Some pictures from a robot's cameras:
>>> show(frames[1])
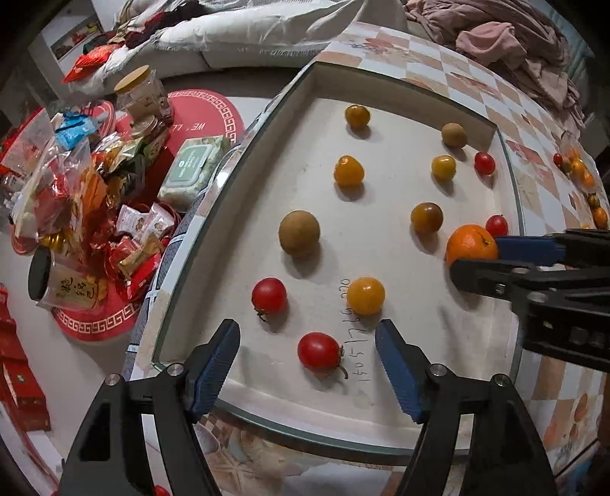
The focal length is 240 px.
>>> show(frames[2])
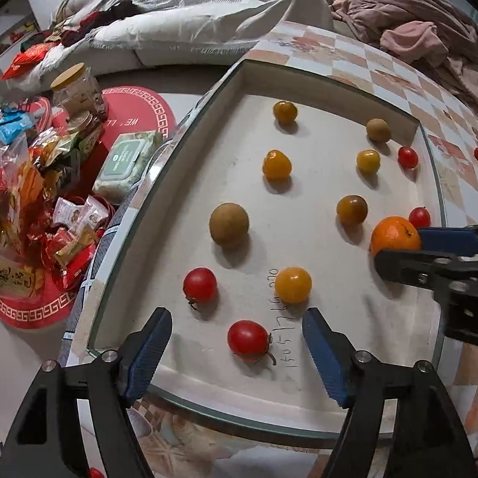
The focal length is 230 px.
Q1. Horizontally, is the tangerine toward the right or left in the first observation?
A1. right

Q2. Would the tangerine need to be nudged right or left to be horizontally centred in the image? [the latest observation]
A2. left

